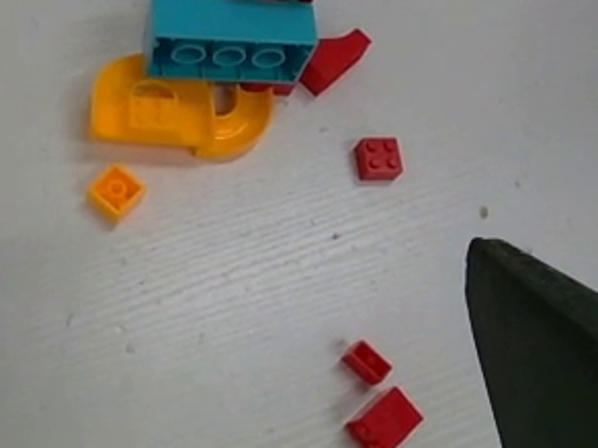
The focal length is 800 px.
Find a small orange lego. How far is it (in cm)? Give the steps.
Position in the image: (117, 189)
Edges: (98, 210), (133, 175)
Span in the image = sqrt((133 - 98)**2 + (210 - 175)**2) = 49 px
Physical span ~ 1.9 cm
Distance = focal length * physical span / span in the image = 800 * 1.9 / 49 = 31.0 cm
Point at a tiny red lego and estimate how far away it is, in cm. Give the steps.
Position in the image: (392, 418)
Edges: (361, 445), (411, 403)
Span in the image = sqrt((411 - 361)**2 + (445 - 403)**2) = 65 px
Physical span ~ 2.4 cm
Distance = focal length * physical span / span in the image = 800 * 2.4 / 65 = 29.5 cm
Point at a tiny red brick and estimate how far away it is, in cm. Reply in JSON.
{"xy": [363, 361], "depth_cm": 30.2}
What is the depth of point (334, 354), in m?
0.307
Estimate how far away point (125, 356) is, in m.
0.288
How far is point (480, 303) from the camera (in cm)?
14.2
